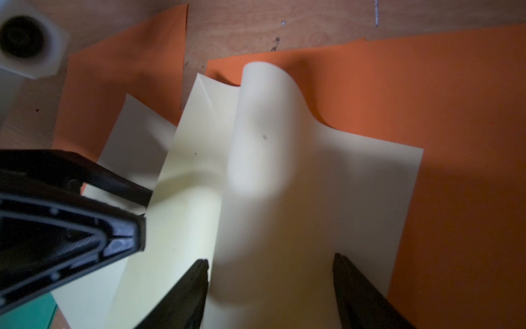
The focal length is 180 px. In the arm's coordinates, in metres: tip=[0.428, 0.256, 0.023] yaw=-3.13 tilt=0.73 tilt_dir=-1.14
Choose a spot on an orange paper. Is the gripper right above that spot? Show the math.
Orange paper: pixel (433, 93)
Where the gripper would land: (275, 259)
Offset right in the picture ≈ 0.085 m
Offset up in the picture ≈ 0.083 m
Picture right, in the arm's axes = (cos(yaw), sin(yaw)) = (cos(-3.13), sin(-3.13)) = (-1.000, -0.012)
Picture up, in the arm's axes = (-sin(yaw), cos(yaw)) = (0.012, -1.000)
Move = offset right × picture right + offset up × picture up = 0.085 × (-1.000, -0.012) + 0.083 × (0.012, -1.000) = (-0.084, -0.084) m
Goal = tip + move = (0.428, 0.256) + (-0.084, -0.084) = (0.344, 0.172) m
Length of the move = √((-0.084)² + (-0.084)²) = 0.119 m
Lined up (within 0.02 m)? 0.119 ≥ 0.02, so no
